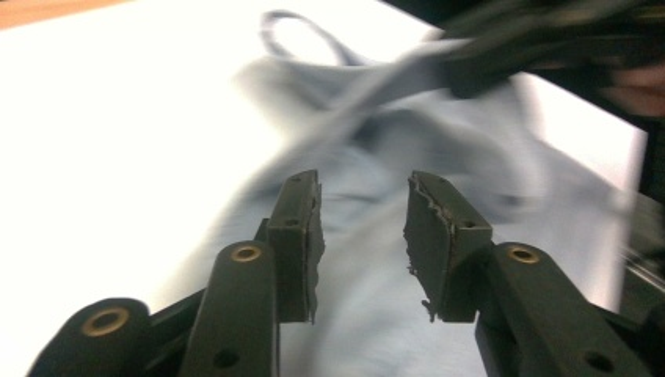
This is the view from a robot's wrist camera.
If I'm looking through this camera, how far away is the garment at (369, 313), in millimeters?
Estimated at 188 millimeters.
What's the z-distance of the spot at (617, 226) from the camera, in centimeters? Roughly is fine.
The spot at (617, 226) sits about 27 centimeters away.
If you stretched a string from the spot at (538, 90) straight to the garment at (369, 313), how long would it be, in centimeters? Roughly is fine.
Around 34 centimeters, point to point.
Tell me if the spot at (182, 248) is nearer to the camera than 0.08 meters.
No
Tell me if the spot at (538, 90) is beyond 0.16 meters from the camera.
Yes
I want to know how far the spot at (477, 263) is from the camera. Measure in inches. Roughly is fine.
Maybe 3 inches.
